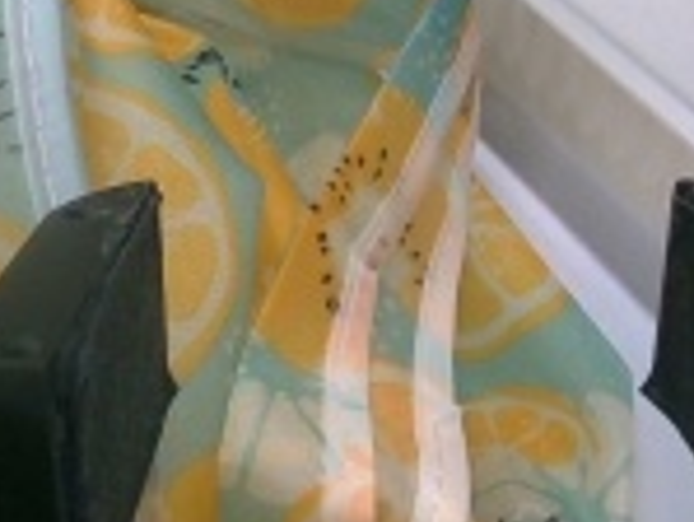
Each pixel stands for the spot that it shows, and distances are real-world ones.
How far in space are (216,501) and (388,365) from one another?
0.034 meters

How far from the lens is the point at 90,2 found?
153 mm

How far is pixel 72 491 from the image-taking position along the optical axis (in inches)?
2.95

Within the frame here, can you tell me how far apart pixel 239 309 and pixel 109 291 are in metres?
0.066

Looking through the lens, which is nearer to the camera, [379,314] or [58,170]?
[58,170]

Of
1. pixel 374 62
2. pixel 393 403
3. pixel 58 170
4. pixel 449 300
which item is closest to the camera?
pixel 58 170

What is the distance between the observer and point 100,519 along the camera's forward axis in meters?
0.079

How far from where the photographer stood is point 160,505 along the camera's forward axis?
5.15 inches

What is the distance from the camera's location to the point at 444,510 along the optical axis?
0.457ft

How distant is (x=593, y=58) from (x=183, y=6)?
3.34 inches

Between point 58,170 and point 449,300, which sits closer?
point 58,170

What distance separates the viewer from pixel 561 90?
18.7cm

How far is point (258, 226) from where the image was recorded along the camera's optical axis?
0.156 meters

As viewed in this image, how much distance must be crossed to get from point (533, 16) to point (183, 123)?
68mm

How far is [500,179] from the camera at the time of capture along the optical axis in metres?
0.205

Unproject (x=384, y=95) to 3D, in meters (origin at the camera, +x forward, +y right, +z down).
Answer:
(0.162, 0.006, -0.027)

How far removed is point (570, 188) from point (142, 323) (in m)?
0.125

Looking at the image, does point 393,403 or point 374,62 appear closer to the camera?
point 393,403

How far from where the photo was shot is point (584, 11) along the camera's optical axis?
22.2 centimetres

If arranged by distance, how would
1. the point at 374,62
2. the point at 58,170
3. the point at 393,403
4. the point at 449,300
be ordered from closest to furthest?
the point at 58,170 → the point at 393,403 → the point at 449,300 → the point at 374,62

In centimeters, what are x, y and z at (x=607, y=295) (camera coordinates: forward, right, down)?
(18.9, 4.9, 0.6)

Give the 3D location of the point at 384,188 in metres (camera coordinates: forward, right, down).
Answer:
(0.162, 0.006, -0.012)
